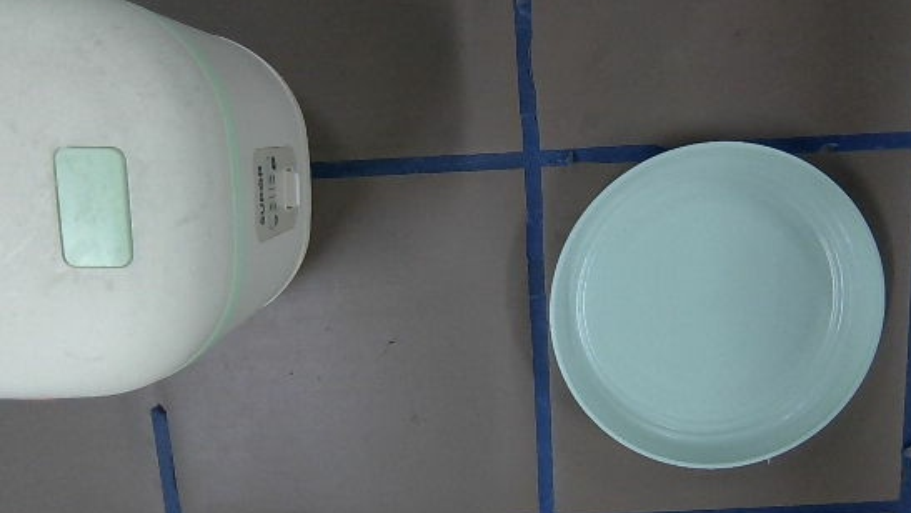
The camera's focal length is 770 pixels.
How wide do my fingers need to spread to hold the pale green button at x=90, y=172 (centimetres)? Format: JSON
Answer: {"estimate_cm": 2.6}
